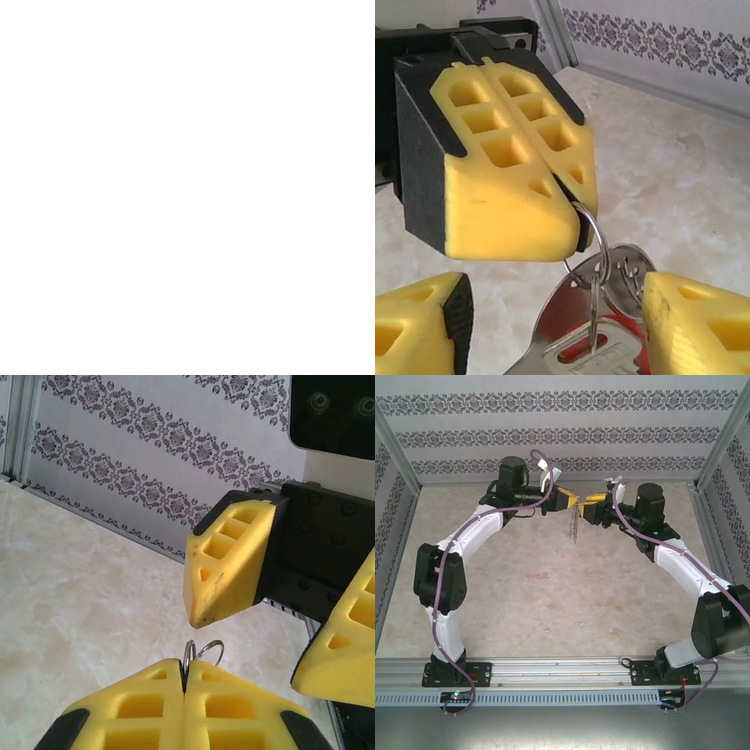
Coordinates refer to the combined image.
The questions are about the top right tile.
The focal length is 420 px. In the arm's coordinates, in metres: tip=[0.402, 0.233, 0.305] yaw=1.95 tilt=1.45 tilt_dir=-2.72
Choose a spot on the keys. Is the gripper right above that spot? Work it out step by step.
Keys: at (586, 355)
Going straight down, the gripper lands at: (581, 339)
Error right in the picture ≈ -0.001 m
Error up in the picture ≈ -0.001 m
Picture right, in the arm's axes = (cos(yaw), sin(yaw)) = (cos(1.95), sin(1.95)) = (-0.370, 0.929)
Picture up, in the arm's axes = (-sin(yaw), cos(yaw)) = (-0.929, -0.370)
Move = error right * picture right + error up * picture up = -0.001 * (-0.370, 0.929) + (-0.001) * (-0.929, -0.370) = (0.001, -0.001) m
New position = tip + move = (0.402, 0.233) + (0.001, -0.001) = (0.403, 0.232) m
Length of the move = sqrt(0.001^2 + (-0.001)^2) = 0.001 m
Lined up (within 0.02 m)? 0.001 < 0.02, so yes
